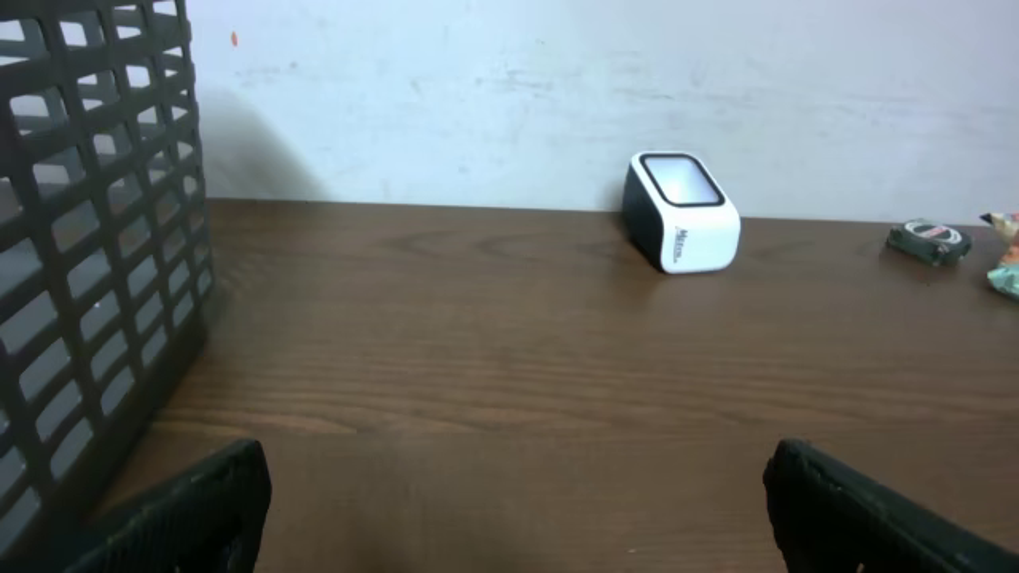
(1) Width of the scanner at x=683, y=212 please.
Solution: 0.120 meters.
